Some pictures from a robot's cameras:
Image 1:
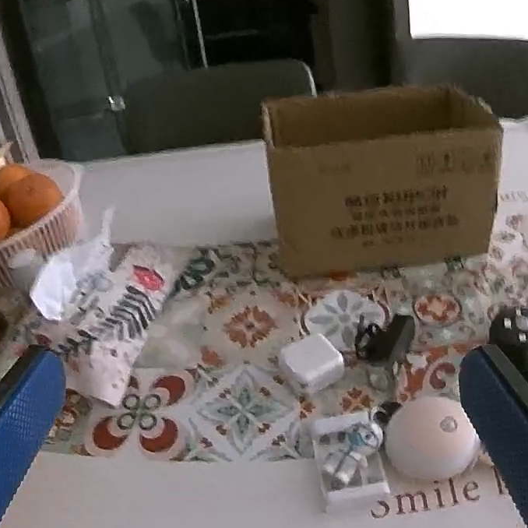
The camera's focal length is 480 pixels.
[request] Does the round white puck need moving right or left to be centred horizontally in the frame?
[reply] left
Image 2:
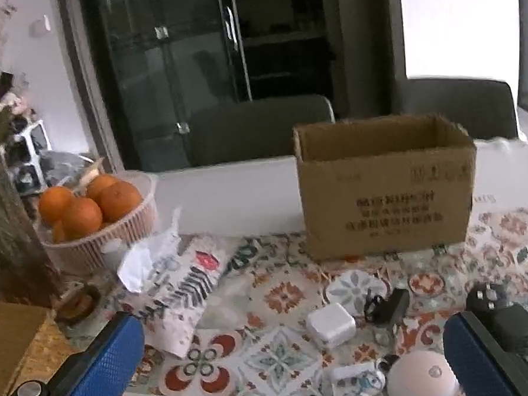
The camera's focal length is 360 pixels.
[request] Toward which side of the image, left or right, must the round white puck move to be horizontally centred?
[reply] left
